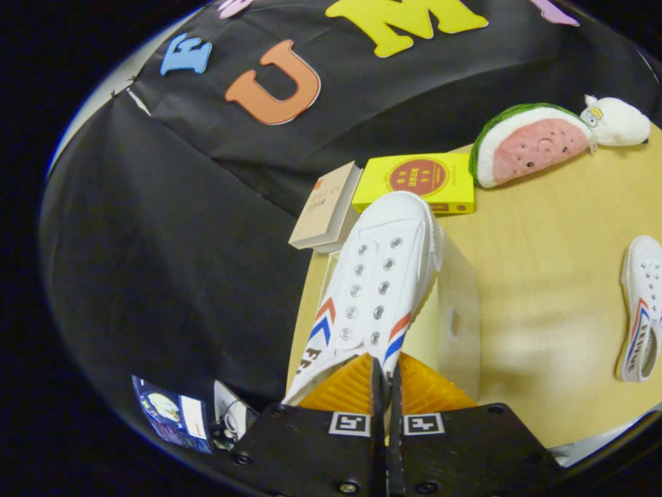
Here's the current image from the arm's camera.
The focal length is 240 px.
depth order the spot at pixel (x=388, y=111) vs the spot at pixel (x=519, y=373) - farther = the spot at pixel (x=388, y=111)
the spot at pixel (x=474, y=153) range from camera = 38 centimetres
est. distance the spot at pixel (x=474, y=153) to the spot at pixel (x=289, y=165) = 63 centimetres
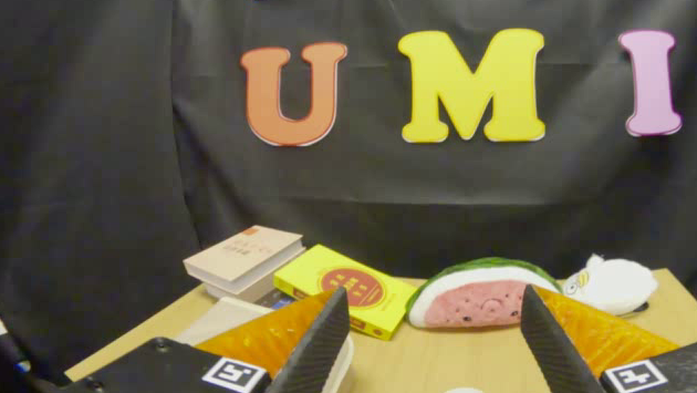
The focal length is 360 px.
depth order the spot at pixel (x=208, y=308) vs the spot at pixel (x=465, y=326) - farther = the spot at pixel (x=208, y=308)
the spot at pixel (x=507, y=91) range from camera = 71 centimetres
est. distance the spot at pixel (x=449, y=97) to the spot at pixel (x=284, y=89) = 45 centimetres
